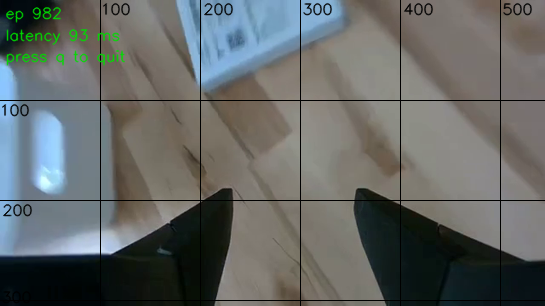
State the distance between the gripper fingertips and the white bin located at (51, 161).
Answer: About 7.9 in from the white bin located at (51, 161).
